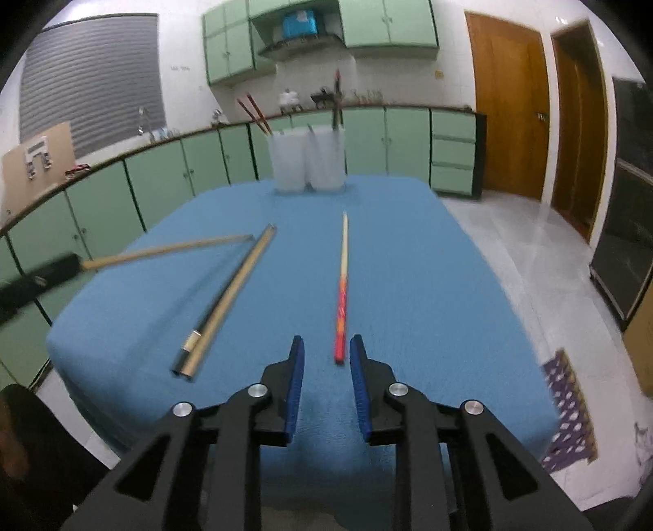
I'd like the distance from the camera to the red-and-cream chopstick. In inches, please.
8.1 inches.
Find the distance between pixel (267, 253) and the camera. In inches, please.
11.1 inches.
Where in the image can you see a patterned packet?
Not in frame.
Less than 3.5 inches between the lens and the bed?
Not visible.
